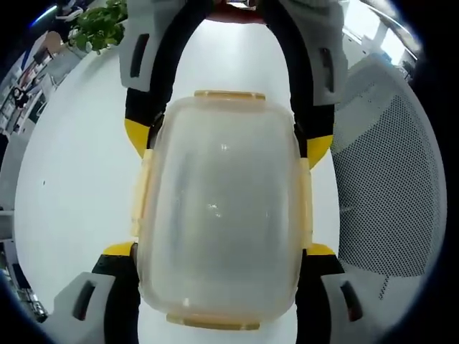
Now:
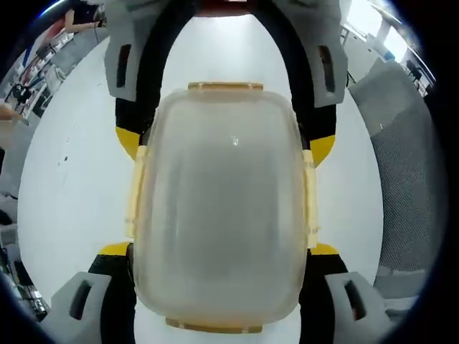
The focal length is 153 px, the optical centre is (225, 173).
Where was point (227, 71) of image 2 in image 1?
hidden
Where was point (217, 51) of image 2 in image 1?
hidden
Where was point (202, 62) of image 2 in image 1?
hidden
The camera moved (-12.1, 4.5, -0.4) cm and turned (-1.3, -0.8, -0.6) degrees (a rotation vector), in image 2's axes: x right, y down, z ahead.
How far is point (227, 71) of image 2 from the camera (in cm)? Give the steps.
In image 1: hidden, so can't triangulate
Estimated depth ≈ 21.2 cm
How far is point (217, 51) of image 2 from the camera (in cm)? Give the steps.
In image 1: hidden, so can't triangulate
Estimated depth ≈ 23.6 cm
